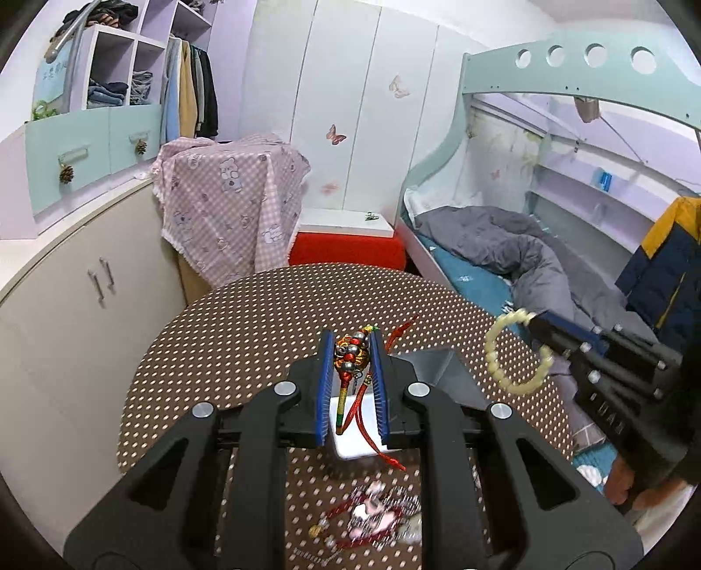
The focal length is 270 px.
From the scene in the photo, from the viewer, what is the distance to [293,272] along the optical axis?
1.531ft

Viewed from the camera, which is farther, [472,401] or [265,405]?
[472,401]

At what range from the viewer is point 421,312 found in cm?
41.8

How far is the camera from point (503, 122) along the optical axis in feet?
5.009

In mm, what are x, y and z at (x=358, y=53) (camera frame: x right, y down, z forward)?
(41, -1297, 1233)

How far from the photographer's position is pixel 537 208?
180.8 cm

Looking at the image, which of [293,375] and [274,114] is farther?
[274,114]

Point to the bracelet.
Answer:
(490,351)

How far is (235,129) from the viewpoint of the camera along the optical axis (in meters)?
1.310

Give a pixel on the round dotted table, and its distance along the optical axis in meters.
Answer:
[241,333], 0.326 meters

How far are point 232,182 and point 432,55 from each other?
1.466 metres

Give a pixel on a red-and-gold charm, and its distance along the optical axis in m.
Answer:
(351, 354), 0.120 m

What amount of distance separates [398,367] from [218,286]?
1130 mm

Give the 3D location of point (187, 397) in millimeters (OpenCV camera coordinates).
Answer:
(-175, 135, 227)

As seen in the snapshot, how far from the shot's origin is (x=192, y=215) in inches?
36.11

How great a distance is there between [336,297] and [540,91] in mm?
1227

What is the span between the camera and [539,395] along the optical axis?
0.282 m

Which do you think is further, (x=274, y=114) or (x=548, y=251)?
(x=274, y=114)

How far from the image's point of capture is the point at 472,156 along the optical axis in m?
1.653

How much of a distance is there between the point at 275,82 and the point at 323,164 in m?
0.614
